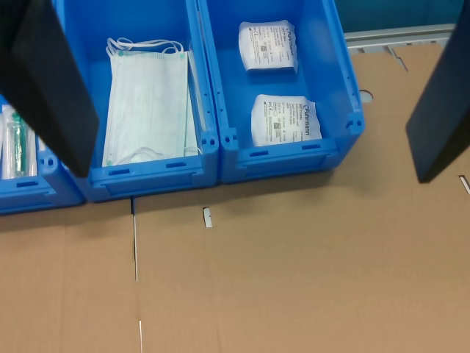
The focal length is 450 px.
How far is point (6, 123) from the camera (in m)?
0.539
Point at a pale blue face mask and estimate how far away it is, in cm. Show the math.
Position in the image: (147, 102)
Edge pixels: (109, 102), (190, 97)
Apparent size = √((190 - 109)² + (102 - 97)²) = 81 px
Physical size ≈ 10.0 cm
Depth = focal length · physical size / apparent size = 450 · 10.0 / 81 = 55.6 cm
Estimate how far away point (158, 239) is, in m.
0.500
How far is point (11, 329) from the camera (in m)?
0.440
